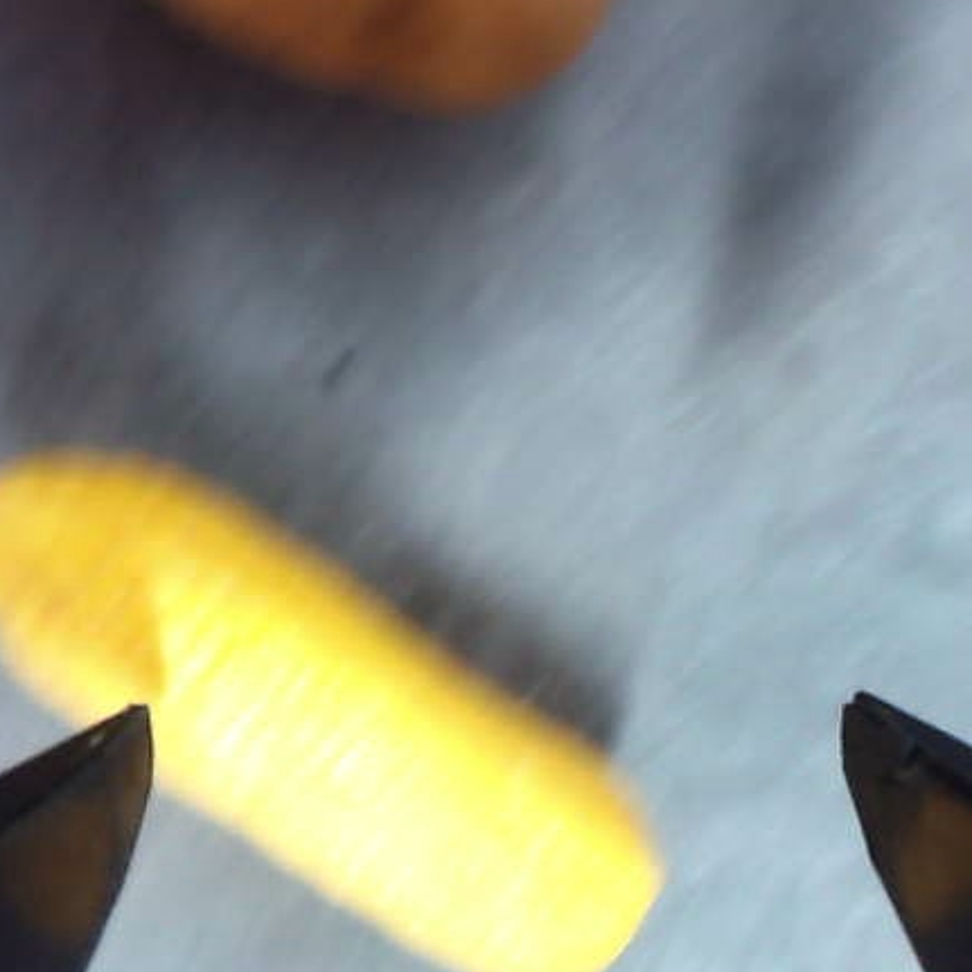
The TCP must translate sideways to align with the potato at (382, 21), by 15 mm to the left.
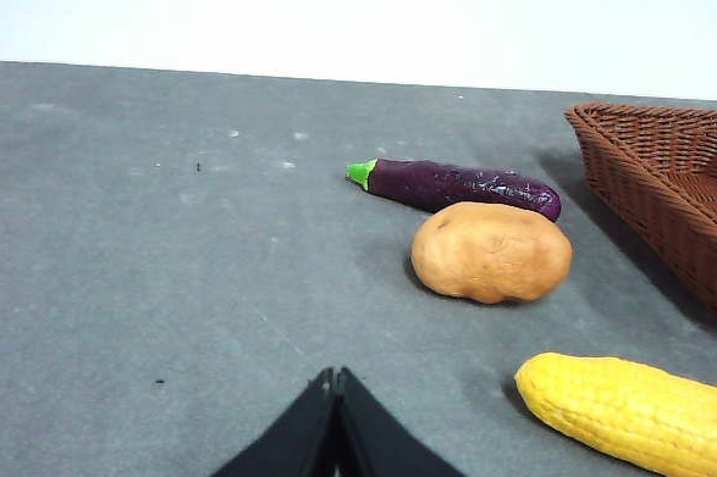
The TCP must translate sideways to align with the eggplant, by 91 mm to the right.
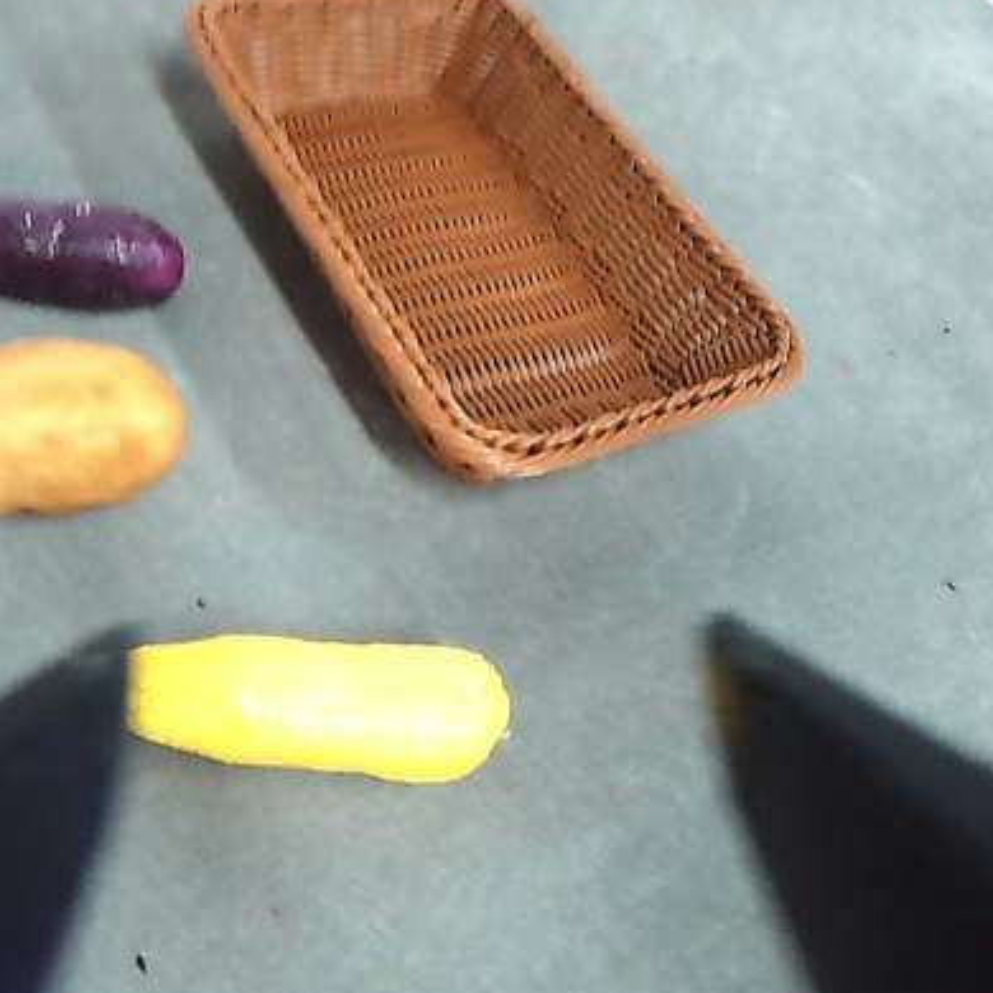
The TCP must translate sideways to align with the corn, by 32 mm to the left.
